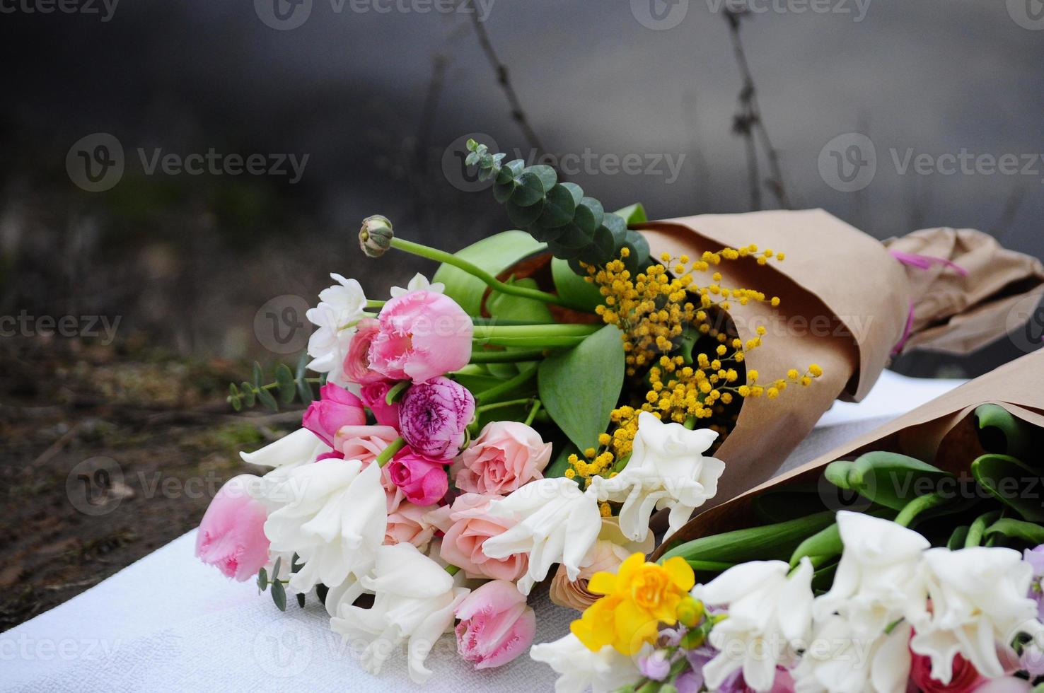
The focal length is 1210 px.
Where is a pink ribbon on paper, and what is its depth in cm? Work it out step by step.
Location: (919, 265)
Opposite edges: (895, 355), (929, 254)
Size in the image = √((929 - 895)² + (355 - 254)²) = 107 px
Physical size ≈ 7.7 cm
Distance from the camera = focal length · physical size / size in the image = 1210 · 7.7 / 107 = 87.1 cm
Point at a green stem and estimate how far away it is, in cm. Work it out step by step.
Location: (473, 271)
Opposite edges: (392, 240), (563, 305)
Size in the image = √((563 - 392)² + (305 - 240)²) = 183 px
Physical size ≈ 10.6 cm
Distance from the camera = focal length · physical size / size in the image = 1210 · 10.6 / 183 = 70.1 cm
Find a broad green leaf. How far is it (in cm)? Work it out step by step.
Location: (583, 385)
Opposite edges: (569, 438), (605, 326)
Size in the image = √((605 - 569)² + (438 - 326)²) = 118 px
Physical size ≈ 6.7 cm
Distance from the camera = focal length · physical size / size in the image = 1210 · 6.7 / 118 = 68.7 cm
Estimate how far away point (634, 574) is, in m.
0.505
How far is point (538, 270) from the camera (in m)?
0.801
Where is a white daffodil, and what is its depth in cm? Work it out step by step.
Location: (401, 609)
Opposite edges: (366, 668), (430, 558)
Size in the image = √((430 - 366)² + (668 - 558)²) = 127 px
Physical size ≈ 6.3 cm
Distance from the camera = focal length · physical size / size in the image = 1210 · 6.3 / 127 = 60.0 cm
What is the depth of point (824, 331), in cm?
70.0
